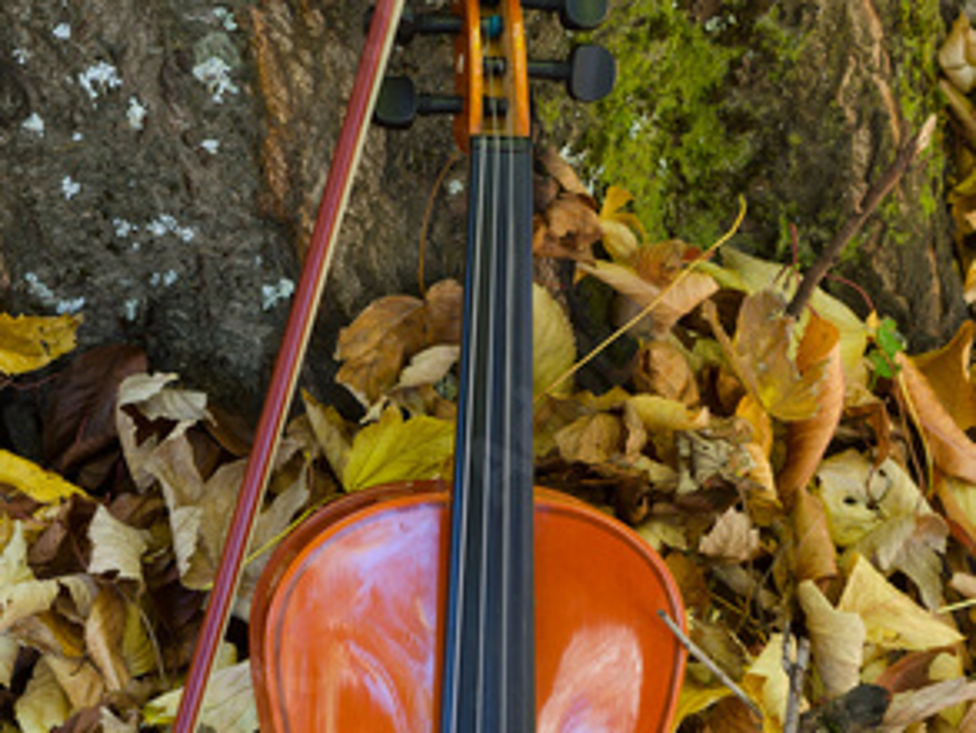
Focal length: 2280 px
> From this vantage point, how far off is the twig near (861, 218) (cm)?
105.7 centimeters
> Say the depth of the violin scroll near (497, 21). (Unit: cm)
92.7 centimeters
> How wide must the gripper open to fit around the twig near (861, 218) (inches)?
0.3 inches
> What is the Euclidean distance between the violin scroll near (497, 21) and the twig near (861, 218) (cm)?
22.3 centimeters
